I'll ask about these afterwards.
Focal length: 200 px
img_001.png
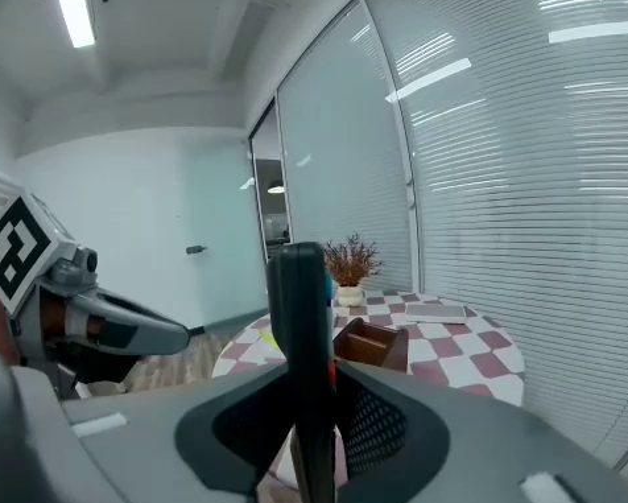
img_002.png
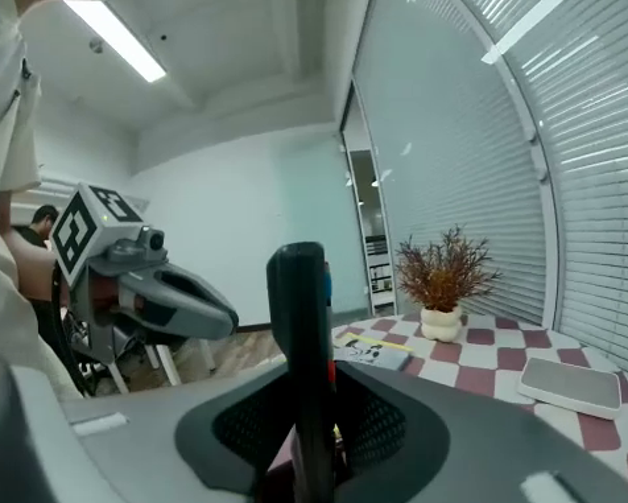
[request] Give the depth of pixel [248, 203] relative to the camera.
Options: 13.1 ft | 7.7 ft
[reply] 7.7 ft
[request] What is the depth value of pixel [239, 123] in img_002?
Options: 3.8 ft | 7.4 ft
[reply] 7.4 ft
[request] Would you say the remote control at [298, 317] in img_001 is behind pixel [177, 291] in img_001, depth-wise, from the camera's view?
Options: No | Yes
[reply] No
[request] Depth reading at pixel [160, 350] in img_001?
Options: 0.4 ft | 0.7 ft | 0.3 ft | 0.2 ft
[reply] 0.4 ft
